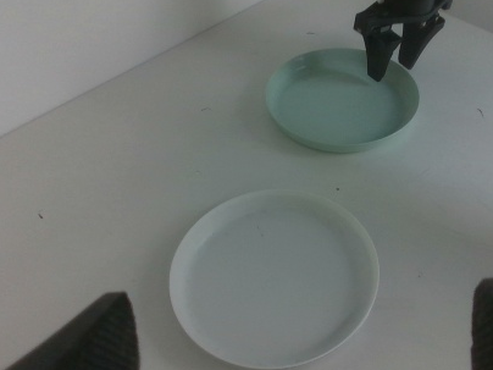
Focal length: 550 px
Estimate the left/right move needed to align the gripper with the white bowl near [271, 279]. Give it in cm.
Estimate: 2.2 cm to the left.
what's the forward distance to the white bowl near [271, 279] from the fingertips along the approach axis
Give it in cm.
34.7 cm or so.
